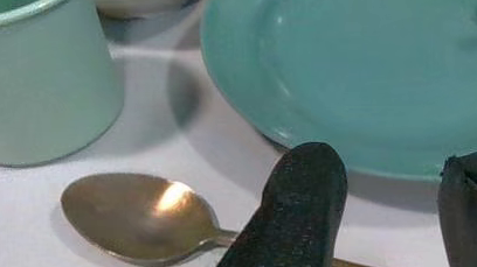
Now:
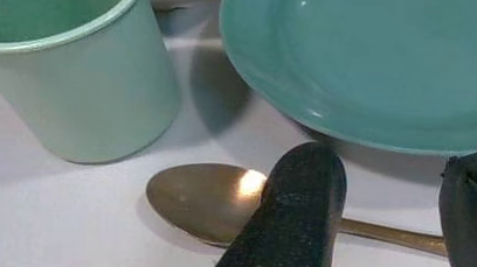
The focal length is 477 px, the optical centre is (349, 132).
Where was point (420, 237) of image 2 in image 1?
[355, 265]
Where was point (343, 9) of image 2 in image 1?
[304, 31]
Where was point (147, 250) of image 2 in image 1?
[55, 262]
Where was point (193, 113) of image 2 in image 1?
[133, 122]
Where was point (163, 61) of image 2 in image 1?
[104, 61]
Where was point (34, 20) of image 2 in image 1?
out of view
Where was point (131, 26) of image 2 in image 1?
[65, 19]
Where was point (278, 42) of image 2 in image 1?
[232, 56]
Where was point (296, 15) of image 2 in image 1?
[255, 32]
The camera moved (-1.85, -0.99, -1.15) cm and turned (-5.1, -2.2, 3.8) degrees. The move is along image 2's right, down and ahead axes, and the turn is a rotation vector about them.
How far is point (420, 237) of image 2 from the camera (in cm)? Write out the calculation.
Match in image 1: (355, 265)
Lens distortion: small
Without the rotation = (355, 265) rotated by (5.1, 2.2, -3.8) degrees = (380, 219)
Parallax in x = 380 - 420 = -40 px
Pixels from centre = 380 - 349 = 31 px
Depth = (focal length · move right - pixels from centre · move ahead) / parallax = (477 · (-1.85) - 31 · (-1.15)) / (-40) = (-882.45 - (-35.65)) / (-40) = -846.8 / (-40) = 21.2 cm
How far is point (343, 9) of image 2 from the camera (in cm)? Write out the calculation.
Match in image 1: (304, 31)
Lens distortion: small
Without the rotation = (304, 31) rotated by (5.1, 2.2, -3.8) degrees = (313, -11)
Parallax in x = 313 - 343 = -30 px
Pixels from centre = 313 - 349 = -36 px
Depth = (focal length · move right - pixels from centre · move ahead) / parallax = (477 · (-1.85) - (-36) · (-1.15)) / (-30) = (-882.45 - 41.4) / (-30) = -923.85 / (-30) = 30.8 cm
